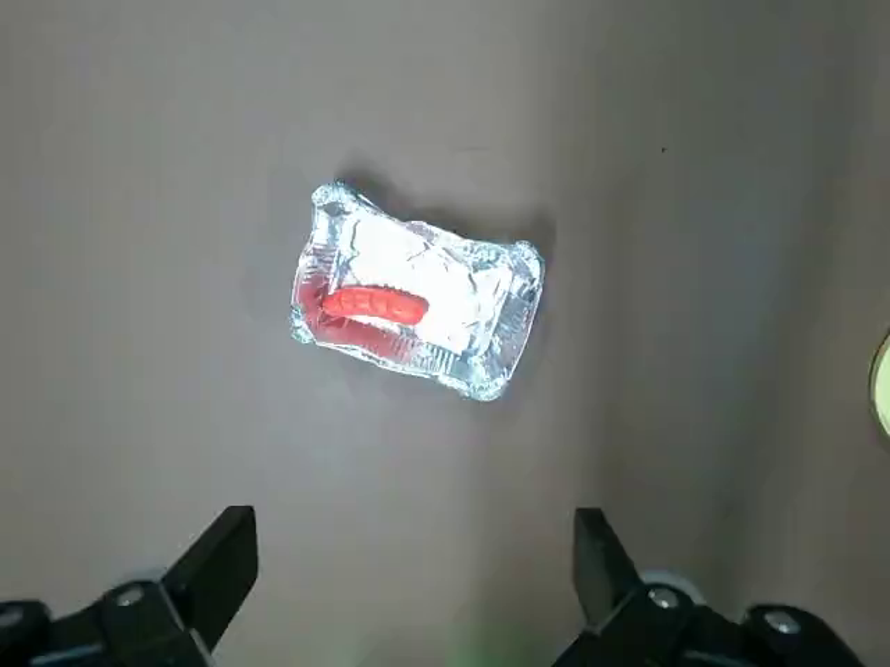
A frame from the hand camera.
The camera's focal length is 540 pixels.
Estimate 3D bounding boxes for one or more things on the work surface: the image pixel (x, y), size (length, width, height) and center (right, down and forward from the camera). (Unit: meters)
silver foil tray: [481, 298], [0.227, 0.153, 0.051], [-0.030, -0.039, 0.524] m

